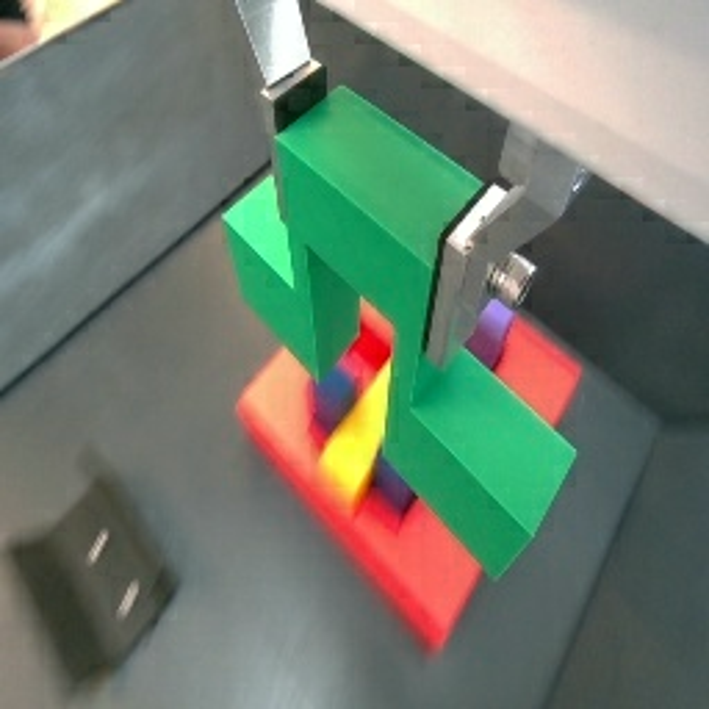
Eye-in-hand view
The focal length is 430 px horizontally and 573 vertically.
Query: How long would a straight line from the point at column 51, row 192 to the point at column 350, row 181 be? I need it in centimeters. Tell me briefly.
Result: About 49 centimetres, straight-line.
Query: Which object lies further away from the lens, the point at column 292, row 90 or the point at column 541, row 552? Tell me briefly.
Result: The point at column 541, row 552, by depth.
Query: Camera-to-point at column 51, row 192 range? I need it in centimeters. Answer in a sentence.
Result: That's 48 centimetres.
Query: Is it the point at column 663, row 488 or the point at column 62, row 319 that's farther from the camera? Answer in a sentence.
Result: That's the point at column 62, row 319.
